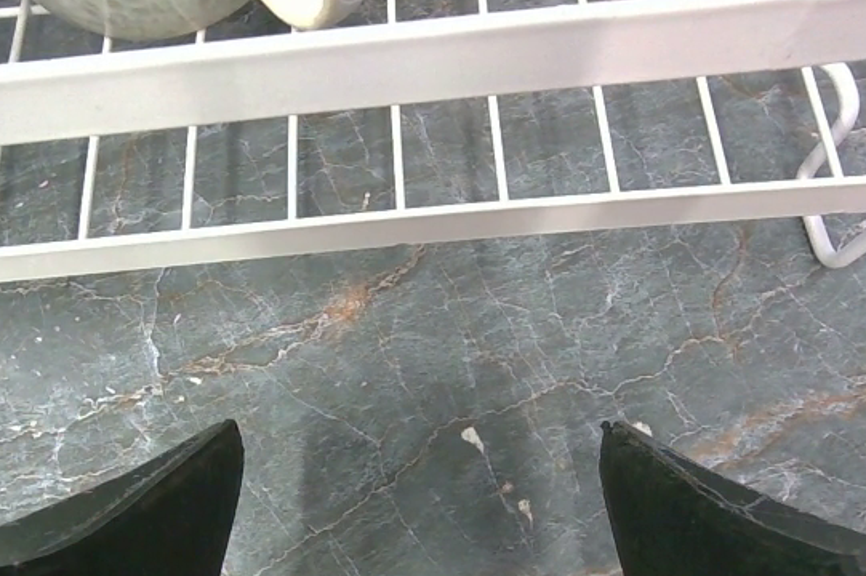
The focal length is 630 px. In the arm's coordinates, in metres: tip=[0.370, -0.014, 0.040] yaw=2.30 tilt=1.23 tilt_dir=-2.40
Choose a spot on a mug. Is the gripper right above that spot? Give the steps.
Mug: at (309, 8)
Going straight down, the gripper lands at: (423, 467)
Offset right in the image ≈ -0.024 m
Offset up in the image ≈ 0.098 m
Image right, in the arm's axes = (cos(yaw), sin(yaw)) = (cos(2.30), sin(2.30)) = (-0.666, 0.746)
Image up, in the arm's axes = (-sin(yaw), cos(yaw)) = (-0.746, -0.666)
Move = offset right × image right + offset up × image up = -0.024 × (-0.666, 0.746) + 0.098 × (-0.746, -0.666) = (-0.057, -0.083) m
Goal = tip + move = (0.370, -0.014) + (-0.057, -0.083) = (0.313, -0.097) m
Distance to move = √((-0.057)² + (-0.083)²) = 0.101 m
Lined up (within 0.02 m)? 0.101 ≥ 0.02, so no
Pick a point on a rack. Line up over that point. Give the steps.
Rack: at (367, 74)
Going straight down, the gripper lands at: (423, 467)
Offset right in the image ≈ -0.004 m
Offset up in the image ≈ 0.044 m
Image right, in the arm's axes = (cos(yaw), sin(yaw)) = (cos(2.30), sin(2.30)) = (-0.666, 0.746)
Image up, in the arm's axes = (-sin(yaw), cos(yaw)) = (-0.746, -0.666)
Move = offset right × image right + offset up × image up = -0.004 × (-0.666, 0.746) + 0.044 × (-0.746, -0.666) = (-0.030, -0.032) m
Goal = tip + move = (0.370, -0.014) + (-0.030, -0.032) = (0.340, -0.046) m
Distance to move = √((-0.030)² + (-0.032)²) = 0.044 m
Lined up already (within 0.02 m)? 0.044 ≥ 0.02, so no
